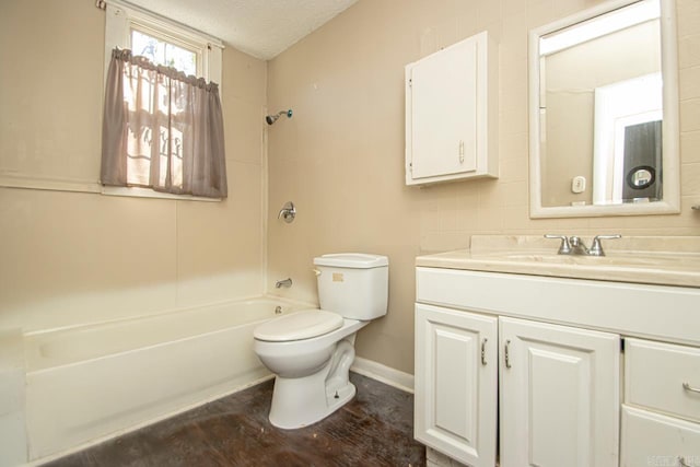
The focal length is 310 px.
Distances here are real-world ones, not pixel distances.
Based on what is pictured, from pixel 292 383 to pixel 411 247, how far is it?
0.94m

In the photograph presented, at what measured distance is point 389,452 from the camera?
1.29 metres

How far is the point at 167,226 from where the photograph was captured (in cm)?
217

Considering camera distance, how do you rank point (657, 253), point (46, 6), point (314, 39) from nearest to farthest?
point (657, 253), point (46, 6), point (314, 39)

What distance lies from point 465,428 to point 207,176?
219cm

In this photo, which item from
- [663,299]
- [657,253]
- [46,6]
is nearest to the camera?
[663,299]

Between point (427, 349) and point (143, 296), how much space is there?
1.90 meters

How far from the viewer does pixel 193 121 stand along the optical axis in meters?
2.22

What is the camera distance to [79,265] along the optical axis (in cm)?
183

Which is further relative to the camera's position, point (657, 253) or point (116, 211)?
point (116, 211)

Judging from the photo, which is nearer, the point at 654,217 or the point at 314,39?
the point at 654,217

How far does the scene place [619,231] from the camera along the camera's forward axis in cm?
116

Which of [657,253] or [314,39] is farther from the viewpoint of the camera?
[314,39]

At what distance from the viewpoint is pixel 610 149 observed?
1213 millimetres

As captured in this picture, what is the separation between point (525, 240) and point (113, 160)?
91.2 inches

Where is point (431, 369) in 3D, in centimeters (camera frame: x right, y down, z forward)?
(30, 50, 113)

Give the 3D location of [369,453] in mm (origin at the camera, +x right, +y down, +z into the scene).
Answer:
(79, 912, 1282)

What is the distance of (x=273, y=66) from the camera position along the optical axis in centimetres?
267

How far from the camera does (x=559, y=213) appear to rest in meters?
1.28

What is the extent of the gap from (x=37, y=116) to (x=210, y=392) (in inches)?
70.8

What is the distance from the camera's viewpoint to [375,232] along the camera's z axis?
1933mm

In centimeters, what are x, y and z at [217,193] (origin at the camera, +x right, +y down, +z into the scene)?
(-101, -31, 236)

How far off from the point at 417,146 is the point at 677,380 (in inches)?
48.4
